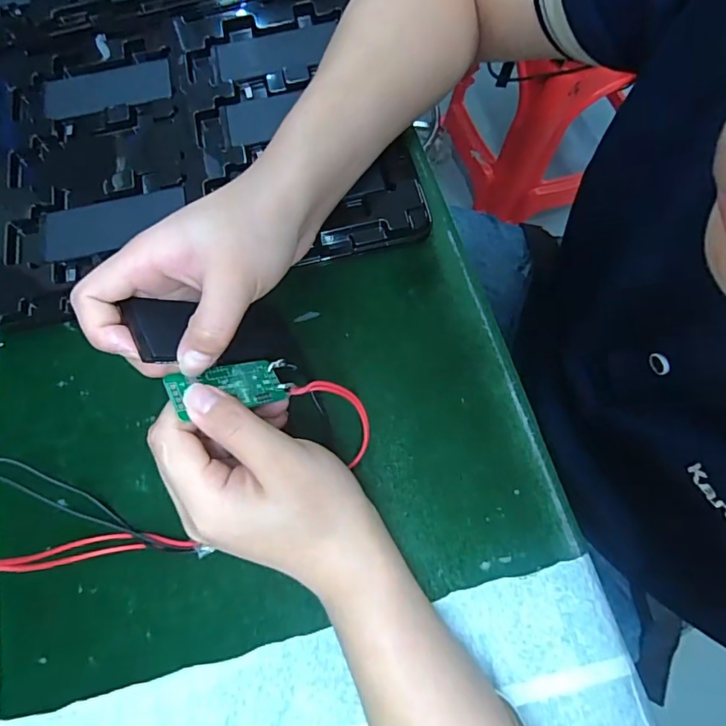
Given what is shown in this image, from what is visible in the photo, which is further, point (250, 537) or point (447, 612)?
point (447, 612)

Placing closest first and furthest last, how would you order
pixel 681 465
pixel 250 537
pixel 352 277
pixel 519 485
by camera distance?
pixel 250 537, pixel 681 465, pixel 519 485, pixel 352 277

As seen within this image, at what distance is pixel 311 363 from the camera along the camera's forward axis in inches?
11.31

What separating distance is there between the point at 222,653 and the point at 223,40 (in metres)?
0.39

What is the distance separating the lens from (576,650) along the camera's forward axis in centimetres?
25.1

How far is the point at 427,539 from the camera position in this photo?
26.4 centimetres

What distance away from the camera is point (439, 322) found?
0.29 m

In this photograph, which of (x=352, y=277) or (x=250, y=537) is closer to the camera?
(x=250, y=537)

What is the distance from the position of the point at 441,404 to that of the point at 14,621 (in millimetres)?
251

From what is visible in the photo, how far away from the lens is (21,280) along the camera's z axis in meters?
0.28

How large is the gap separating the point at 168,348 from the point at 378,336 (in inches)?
4.93

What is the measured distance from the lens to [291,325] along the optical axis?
0.962ft

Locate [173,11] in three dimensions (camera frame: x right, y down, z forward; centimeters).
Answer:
(-14.4, -26.6, 33.6)

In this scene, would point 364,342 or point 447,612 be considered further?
point 364,342

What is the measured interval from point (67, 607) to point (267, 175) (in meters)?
0.24

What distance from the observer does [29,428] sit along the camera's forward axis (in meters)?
0.28

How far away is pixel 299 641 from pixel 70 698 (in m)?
0.12

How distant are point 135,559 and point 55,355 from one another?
0.13 m

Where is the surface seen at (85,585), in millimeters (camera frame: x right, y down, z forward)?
(-146, 115, 257)

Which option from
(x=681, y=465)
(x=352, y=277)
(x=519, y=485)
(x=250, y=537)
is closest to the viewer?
(x=250, y=537)

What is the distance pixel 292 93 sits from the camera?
32.1 centimetres

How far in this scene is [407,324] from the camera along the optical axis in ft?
0.96

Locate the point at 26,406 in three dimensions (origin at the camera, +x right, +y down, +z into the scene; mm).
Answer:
(-201, 25, 281)
